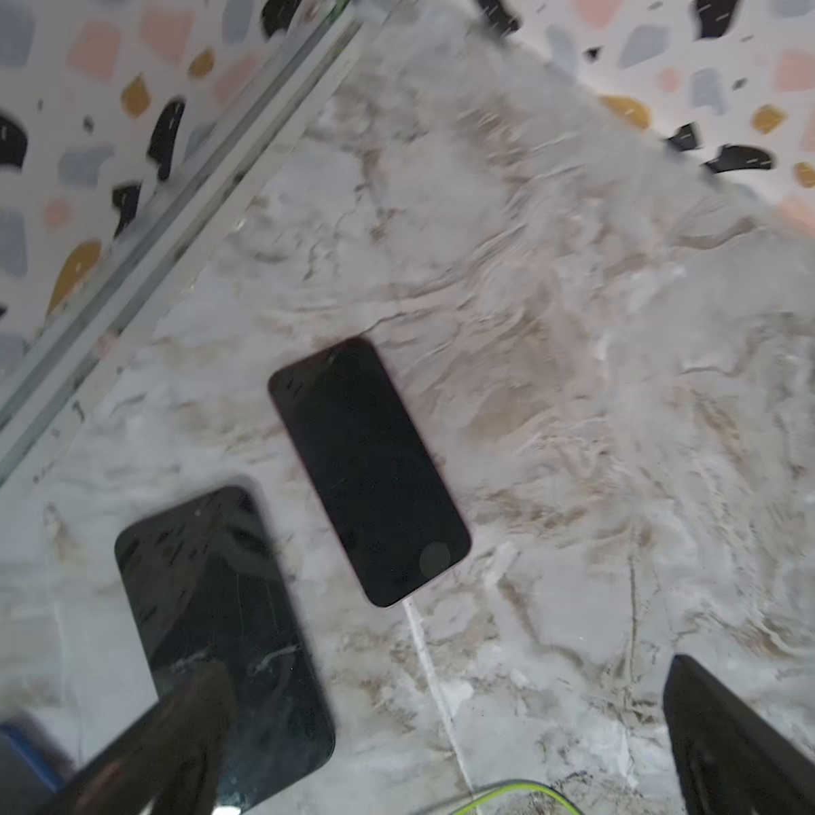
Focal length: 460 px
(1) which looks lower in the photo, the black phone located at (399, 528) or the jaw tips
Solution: the jaw tips
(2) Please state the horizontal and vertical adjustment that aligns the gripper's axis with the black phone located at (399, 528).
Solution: left: 2.9 cm / down: 8.5 cm
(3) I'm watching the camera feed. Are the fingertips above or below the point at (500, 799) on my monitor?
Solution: above
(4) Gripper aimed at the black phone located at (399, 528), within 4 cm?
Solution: no
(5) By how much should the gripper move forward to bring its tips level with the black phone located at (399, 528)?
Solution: ~15.3 cm
